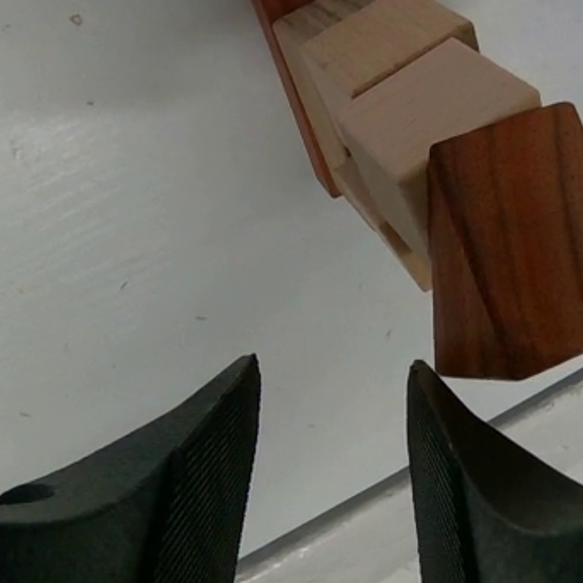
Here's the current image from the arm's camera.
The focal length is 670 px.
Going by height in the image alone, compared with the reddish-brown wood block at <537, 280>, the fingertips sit lower.
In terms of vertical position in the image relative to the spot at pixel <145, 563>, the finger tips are further up.
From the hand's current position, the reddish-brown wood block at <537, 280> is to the right.
